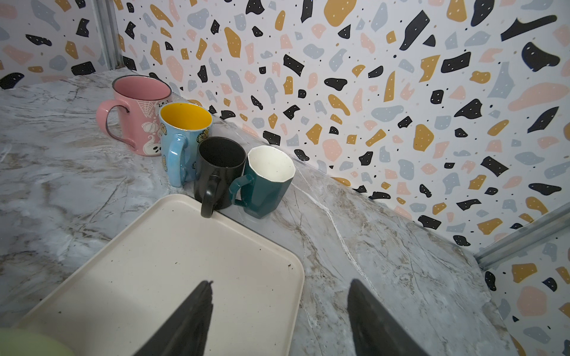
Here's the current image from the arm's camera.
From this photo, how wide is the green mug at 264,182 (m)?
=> Somewhere near 0.07 m.
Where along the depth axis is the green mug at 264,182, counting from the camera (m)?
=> 0.31 m.
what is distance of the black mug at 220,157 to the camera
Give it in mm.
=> Depth: 378 mm.
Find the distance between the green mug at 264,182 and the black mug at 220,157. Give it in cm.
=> That's roughly 12 cm.
